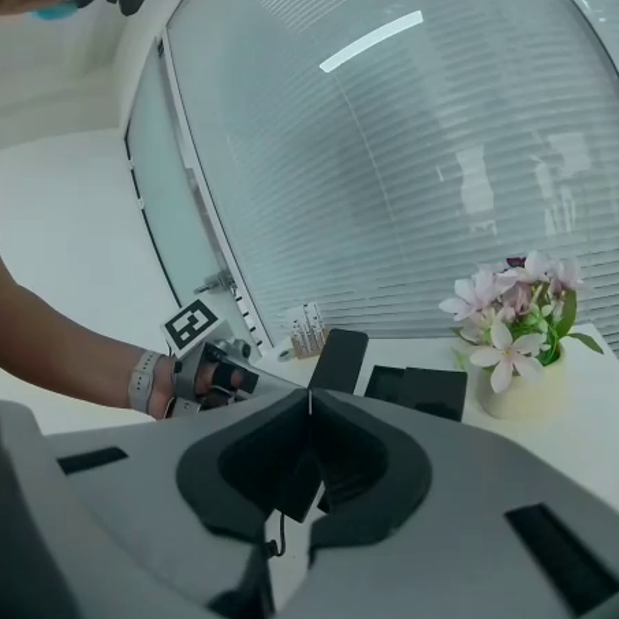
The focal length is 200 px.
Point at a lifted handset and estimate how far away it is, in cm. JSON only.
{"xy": [336, 362], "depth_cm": 20.9}
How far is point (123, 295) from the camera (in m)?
1.110
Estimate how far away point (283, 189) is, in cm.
51.8
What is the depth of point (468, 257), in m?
0.341
